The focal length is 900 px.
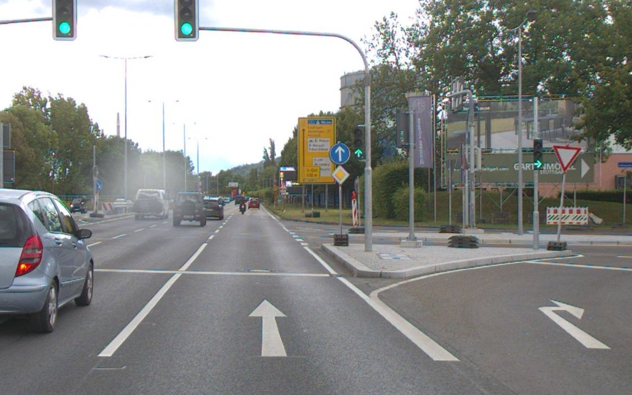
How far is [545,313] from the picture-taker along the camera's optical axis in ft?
42.3

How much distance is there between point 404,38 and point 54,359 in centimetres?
6077

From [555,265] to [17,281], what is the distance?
54.0 ft

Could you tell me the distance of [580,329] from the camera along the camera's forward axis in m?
11.3

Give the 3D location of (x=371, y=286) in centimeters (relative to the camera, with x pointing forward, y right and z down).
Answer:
(1619, 99, 152)

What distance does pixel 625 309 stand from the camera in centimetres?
1375

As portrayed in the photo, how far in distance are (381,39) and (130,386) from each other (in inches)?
2517

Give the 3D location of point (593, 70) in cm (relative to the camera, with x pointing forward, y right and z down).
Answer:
(4990, 1508, -658)

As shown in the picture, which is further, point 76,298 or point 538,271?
point 538,271

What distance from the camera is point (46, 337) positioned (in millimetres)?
9532

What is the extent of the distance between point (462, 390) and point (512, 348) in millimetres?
2417

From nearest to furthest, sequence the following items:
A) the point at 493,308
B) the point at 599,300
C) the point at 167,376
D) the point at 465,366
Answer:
the point at 167,376 < the point at 465,366 < the point at 493,308 < the point at 599,300

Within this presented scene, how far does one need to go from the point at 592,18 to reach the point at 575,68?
7750 mm

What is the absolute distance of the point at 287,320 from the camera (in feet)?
38.1

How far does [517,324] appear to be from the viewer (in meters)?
11.7

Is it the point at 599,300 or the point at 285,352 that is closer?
the point at 285,352

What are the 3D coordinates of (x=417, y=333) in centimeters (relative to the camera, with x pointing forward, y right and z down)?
(1068, 119, 152)

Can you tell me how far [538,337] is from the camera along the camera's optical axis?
415 inches

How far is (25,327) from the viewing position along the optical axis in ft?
30.2

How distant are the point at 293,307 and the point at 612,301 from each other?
5.39 metres

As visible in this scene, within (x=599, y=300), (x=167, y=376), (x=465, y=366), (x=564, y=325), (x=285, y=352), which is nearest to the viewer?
(x=167, y=376)

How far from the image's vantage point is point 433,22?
195 feet

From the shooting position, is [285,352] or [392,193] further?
[392,193]
